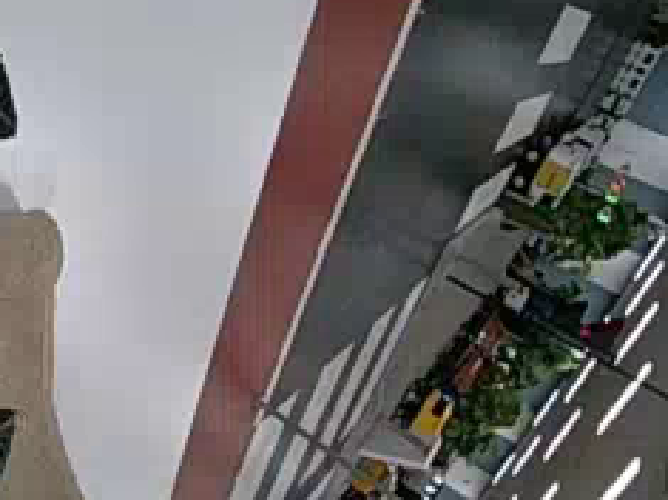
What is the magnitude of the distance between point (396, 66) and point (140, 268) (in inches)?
109.63

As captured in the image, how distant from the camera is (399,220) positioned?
175.57 inches

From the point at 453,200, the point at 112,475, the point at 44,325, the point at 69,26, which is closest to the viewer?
the point at 69,26

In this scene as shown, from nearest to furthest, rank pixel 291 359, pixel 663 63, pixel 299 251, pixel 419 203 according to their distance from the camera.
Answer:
1. pixel 299 251
2. pixel 291 359
3. pixel 419 203
4. pixel 663 63

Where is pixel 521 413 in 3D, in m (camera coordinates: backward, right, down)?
(-10.185, 2.940, 2.620)

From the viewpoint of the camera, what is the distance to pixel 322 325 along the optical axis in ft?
13.279

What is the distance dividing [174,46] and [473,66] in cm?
415.6

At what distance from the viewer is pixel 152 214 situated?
43.3cm

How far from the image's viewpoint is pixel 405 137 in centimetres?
370.9

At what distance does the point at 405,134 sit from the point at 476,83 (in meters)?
1.129

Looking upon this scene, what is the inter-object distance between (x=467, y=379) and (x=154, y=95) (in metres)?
9.958

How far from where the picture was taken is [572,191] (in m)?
9.484

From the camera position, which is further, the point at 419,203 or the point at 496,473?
the point at 496,473

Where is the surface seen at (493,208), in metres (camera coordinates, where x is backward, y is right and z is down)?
(-7.923, 1.914, -0.497)

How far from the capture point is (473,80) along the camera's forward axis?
4.419 metres

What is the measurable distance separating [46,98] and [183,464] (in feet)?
10.184

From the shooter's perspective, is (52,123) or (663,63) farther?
(663,63)

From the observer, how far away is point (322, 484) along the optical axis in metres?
6.912

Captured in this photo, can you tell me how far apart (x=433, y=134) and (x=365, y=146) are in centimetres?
117.6

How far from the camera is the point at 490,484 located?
10.176 m

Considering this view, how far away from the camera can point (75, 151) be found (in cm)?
33.9

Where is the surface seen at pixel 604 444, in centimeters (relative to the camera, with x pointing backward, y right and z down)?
(-741.8, 305.5, 224.5)

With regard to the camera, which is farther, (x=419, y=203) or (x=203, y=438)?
(x=419, y=203)
